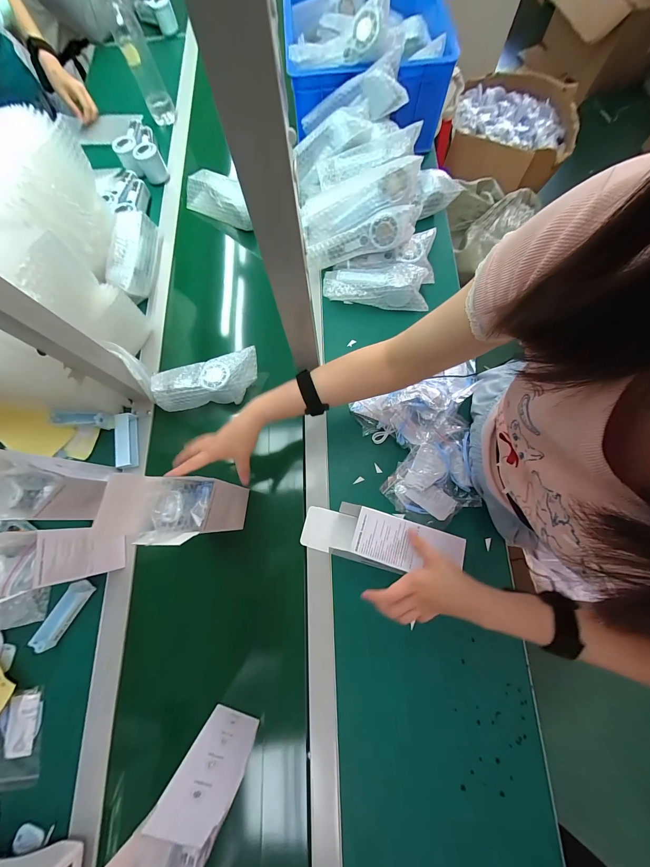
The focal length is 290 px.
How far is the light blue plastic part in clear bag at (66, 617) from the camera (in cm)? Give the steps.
Edges: (87, 580), (35, 653)
True span ≈ 15.0 cm
Span in pixels = √((87 - 35)² + (653 - 580)²) = 90 px
Distance from the camera = focal length × true span / span in pixels = 290 × 15.0 / 90 = 48.3 cm
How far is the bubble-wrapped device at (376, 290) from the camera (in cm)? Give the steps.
Edges: (323, 282), (420, 288)
True span ≈ 19.7 cm
Span in pixels = √((420 - 323)² + (288 - 282)²) = 97 px
Distance from the camera = focal length × true span / span in pixels = 290 × 19.7 / 97 = 58.9 cm
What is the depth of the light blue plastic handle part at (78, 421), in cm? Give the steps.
Edges: (50, 416), (114, 422)
True span ≈ 12.3 cm
Span in pixels = √((114 - 50)² + (422 - 416)²) = 64 px
Distance from the camera = focal length × true span / span in pixels = 290 × 12.3 / 64 = 55.7 cm
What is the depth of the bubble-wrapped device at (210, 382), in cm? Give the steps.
Edges: (154, 401), (257, 372)
True span ≈ 20.3 cm
Span in pixels = √((257 - 154)² + (401 - 372)²) = 107 px
Distance from the camera = focal length × true span / span in pixels = 290 × 20.3 / 107 = 55.0 cm
